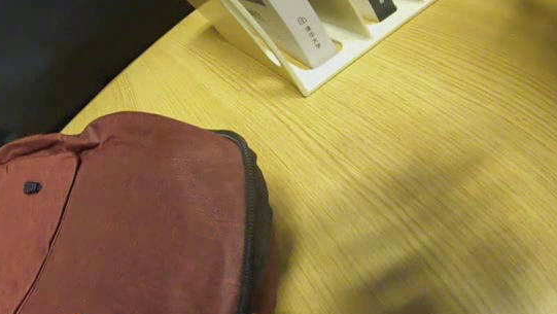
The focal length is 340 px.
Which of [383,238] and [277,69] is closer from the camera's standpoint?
[383,238]

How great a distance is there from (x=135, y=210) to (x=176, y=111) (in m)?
0.255

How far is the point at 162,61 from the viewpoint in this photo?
0.520 m

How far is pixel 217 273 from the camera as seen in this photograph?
0.458ft

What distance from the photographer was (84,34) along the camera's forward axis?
19.08 inches

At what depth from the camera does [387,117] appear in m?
0.250

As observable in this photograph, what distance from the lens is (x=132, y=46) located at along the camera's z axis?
56.1 cm

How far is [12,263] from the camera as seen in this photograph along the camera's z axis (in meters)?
0.195

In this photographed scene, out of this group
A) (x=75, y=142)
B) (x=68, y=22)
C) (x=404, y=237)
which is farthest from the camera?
(x=68, y=22)

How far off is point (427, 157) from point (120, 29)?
1.824ft

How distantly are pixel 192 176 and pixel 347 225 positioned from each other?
0.360 ft

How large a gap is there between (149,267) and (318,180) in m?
0.142

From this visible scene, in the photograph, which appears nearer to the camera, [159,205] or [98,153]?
[159,205]

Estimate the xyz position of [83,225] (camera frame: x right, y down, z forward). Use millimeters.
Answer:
(-130, 53, 189)

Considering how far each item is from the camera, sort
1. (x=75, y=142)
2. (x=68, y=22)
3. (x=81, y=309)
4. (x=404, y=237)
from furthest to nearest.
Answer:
1. (x=68, y=22)
2. (x=75, y=142)
3. (x=404, y=237)
4. (x=81, y=309)

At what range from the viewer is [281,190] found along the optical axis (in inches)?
10.05

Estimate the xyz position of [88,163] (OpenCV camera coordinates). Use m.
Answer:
(-0.150, 0.004, 0.231)

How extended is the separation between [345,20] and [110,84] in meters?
0.495

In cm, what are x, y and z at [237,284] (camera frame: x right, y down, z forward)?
(-1.5, 6.3, 13.3)

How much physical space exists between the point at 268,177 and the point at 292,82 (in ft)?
0.370

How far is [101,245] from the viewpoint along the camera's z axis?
6.75 inches

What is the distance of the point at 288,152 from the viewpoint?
27.7 cm

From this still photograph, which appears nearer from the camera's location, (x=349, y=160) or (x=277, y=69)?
(x=349, y=160)
